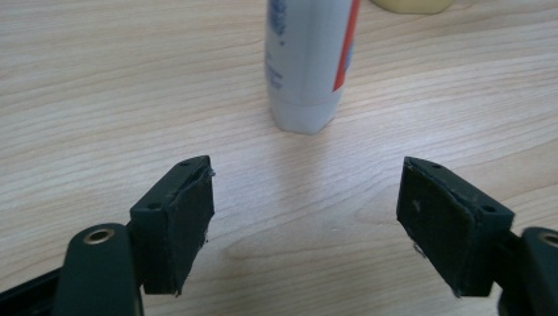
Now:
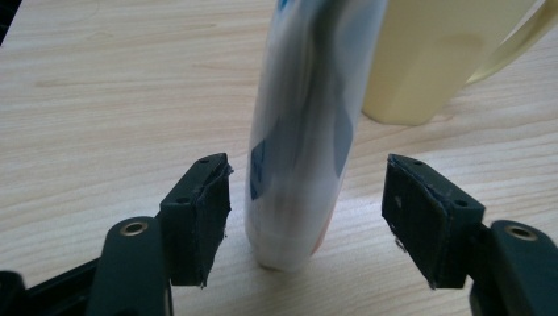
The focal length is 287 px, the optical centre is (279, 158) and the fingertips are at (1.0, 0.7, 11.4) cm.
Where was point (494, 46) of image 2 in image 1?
out of view
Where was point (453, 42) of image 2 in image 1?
out of view
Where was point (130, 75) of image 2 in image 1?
out of view
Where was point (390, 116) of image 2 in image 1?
[403, 6]
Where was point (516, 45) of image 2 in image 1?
out of view
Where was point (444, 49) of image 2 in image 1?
out of view
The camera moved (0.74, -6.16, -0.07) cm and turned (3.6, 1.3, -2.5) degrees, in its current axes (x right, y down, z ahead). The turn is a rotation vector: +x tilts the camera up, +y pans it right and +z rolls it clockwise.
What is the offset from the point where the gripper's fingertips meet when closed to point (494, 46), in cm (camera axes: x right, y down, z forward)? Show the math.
Match in image 1: out of view, so can't triangulate
Depth by eye ≈ 15.4 cm
Right of the camera ≈ 11.7 cm
Down from the camera ≈ -6.1 cm
From the fingertips = (right, down, depth) - fingertips = (11.7, -6.1, 15.4) - (1.0, 0.7, 11.4) = (10.7, -6.8, 4.0) cm
Would the fingertips close on that exact spot? no
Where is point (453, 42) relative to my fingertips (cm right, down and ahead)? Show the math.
Match in image 1: out of view, so can't triangulate
Depth by eye ≈ 14.7 cm
Right of the camera = (x - centre x) × depth / focal length = (453 - 279) × 14.7 / 287 = 8.9 cm
Down from the camera = (y - centre y) × depth / focal length = (42 - 158) × 14.7 / 287 = -5.9 cm
From the fingertips = (right, down, depth) - fingertips = (8.9, -5.9, 14.7) - (1.0, 0.7, 11.4) = (7.9, -6.6, 3.3) cm
Would the fingertips close on that exact spot? no
